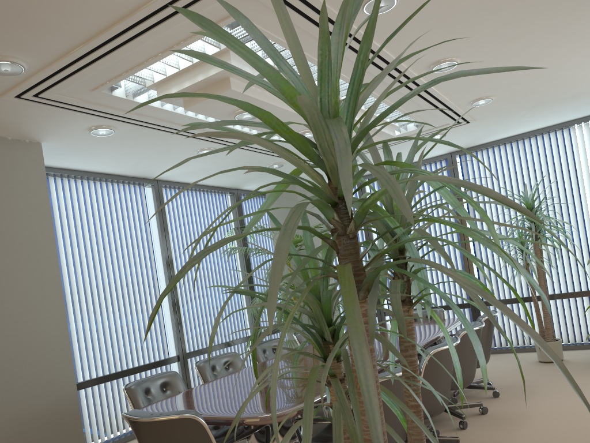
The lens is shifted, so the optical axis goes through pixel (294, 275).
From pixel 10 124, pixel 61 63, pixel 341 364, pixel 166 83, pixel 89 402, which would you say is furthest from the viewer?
pixel 89 402

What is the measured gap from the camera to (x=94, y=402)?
5525mm

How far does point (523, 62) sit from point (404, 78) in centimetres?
106

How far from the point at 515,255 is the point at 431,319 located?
1.33 m

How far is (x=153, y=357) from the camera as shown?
6.28m

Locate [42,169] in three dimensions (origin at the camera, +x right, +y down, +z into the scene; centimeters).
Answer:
(-224, -94, 451)

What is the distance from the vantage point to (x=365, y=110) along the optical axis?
5.01 meters

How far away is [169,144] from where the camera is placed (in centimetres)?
515

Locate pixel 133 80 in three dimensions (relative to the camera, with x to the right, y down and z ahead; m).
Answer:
(-1.15, -1.39, 3.63)

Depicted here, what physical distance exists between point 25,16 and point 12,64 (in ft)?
1.70

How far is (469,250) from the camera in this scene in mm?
7540

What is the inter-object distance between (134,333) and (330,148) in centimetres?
564

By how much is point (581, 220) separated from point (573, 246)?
37 cm

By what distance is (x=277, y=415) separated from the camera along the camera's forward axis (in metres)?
2.88

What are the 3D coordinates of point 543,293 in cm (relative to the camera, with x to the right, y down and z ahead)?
(51, 4, 104)

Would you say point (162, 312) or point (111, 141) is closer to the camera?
point (111, 141)

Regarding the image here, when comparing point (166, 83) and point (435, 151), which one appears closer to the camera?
point (166, 83)

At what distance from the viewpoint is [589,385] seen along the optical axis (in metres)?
5.13

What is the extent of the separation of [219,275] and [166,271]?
116 centimetres

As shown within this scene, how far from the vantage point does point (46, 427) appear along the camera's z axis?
4.24 meters

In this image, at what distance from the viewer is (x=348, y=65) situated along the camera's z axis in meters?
3.88

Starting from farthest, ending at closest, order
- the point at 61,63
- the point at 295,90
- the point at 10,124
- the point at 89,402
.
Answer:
the point at 89,402
the point at 10,124
the point at 61,63
the point at 295,90
